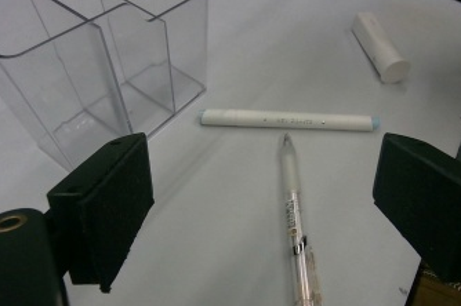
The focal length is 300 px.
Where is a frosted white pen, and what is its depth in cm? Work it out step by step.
Position in the image: (225, 117)
Endpoints: (200, 116), (378, 123)
Apparent size = sqrt((378 - 200)^2 + (123 - 116)^2) = 178 px
Real size ≈ 14.5 cm
Depth = focal length * real size / apparent size = 300 * 14.5 / 178 = 24.4 cm
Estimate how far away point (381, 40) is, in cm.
28.7
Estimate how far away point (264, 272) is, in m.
0.18
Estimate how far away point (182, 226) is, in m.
0.19
